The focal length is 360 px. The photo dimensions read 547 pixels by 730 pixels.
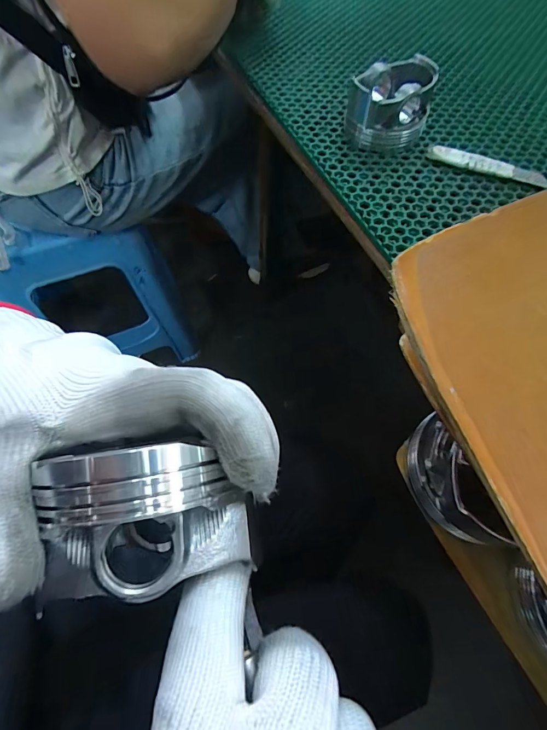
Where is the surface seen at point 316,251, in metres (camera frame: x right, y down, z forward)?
(0.122, -0.323, 1.017)

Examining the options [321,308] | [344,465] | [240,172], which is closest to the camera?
[240,172]

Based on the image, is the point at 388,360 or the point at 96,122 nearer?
the point at 96,122

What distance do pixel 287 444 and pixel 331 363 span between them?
248mm

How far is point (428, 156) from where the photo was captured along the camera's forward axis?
0.35 meters

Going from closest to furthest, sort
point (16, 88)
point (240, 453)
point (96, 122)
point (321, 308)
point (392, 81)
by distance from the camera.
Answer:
point (240, 453) < point (392, 81) < point (16, 88) < point (96, 122) < point (321, 308)

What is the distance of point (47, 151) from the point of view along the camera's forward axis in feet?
1.49

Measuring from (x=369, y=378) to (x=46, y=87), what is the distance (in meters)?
0.79

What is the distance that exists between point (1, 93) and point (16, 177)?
0.10m

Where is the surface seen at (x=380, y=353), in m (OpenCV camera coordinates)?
(0.274, -0.029, 0.914)

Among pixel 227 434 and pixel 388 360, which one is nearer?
pixel 227 434

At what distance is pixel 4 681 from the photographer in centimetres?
17.2

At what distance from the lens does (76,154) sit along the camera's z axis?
0.47 metres

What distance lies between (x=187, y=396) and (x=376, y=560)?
80.4 cm

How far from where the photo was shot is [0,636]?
0.562ft

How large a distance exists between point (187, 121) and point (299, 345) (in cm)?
61.0

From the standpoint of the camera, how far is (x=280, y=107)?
402 millimetres

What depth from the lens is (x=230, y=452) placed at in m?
0.12

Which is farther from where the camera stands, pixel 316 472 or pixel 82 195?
pixel 316 472

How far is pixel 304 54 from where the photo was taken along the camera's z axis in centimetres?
44.4

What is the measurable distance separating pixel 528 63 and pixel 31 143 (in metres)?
0.61

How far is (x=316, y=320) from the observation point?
104.5cm

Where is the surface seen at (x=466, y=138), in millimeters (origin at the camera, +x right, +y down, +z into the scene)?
(199, -233, 367)
